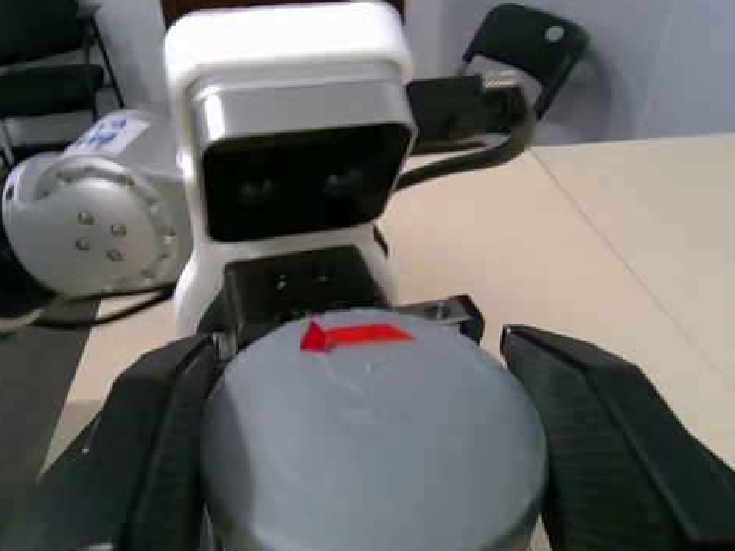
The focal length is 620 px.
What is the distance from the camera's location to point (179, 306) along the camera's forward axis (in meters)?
0.165

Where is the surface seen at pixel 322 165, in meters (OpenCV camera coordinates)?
(-0.010, -0.023, 0.127)

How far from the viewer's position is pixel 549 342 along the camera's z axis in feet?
0.295

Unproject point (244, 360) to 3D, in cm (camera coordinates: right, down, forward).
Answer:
(-1.8, 1.2, 8.8)

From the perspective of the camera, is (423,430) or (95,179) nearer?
(423,430)

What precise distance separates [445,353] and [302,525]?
0.107 feet

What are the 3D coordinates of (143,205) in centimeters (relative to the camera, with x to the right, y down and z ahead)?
(-8.0, -2.5, 21.3)

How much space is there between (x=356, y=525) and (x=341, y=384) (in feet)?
0.067

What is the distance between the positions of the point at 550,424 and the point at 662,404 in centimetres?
1.6

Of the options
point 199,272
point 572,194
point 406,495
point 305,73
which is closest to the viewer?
point 406,495

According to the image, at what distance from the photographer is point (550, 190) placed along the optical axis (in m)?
0.599

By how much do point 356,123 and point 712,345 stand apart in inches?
15.28

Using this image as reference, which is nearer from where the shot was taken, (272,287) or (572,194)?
(272,287)

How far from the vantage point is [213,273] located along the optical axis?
0.524 feet

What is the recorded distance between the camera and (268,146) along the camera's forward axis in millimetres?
116

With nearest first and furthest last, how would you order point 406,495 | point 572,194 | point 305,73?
1. point 406,495
2. point 305,73
3. point 572,194

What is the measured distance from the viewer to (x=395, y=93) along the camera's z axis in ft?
0.392

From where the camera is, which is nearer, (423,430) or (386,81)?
(423,430)

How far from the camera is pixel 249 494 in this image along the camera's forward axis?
7.1cm

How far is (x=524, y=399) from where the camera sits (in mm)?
84

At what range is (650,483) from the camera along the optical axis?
6.4 cm

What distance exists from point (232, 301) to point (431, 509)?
0.092 metres
